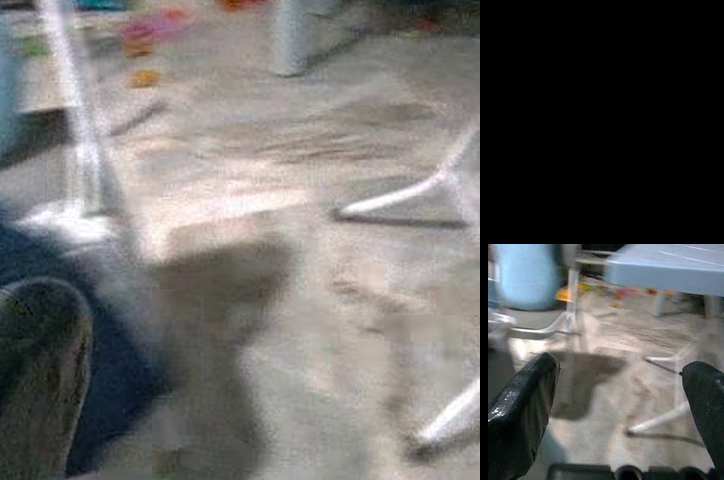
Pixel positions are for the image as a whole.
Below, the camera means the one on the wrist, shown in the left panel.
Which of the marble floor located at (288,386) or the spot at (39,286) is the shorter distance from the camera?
Should be the spot at (39,286).

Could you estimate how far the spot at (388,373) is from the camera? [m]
About 1.004 meters from the camera.

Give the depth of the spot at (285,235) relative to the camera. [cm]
Around 129.1 centimeters.

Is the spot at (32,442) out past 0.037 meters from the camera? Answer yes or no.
yes

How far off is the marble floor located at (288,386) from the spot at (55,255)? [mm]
782 millimeters

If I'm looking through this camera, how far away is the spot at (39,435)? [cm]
The spot at (39,435) sits about 7.8 centimeters away.

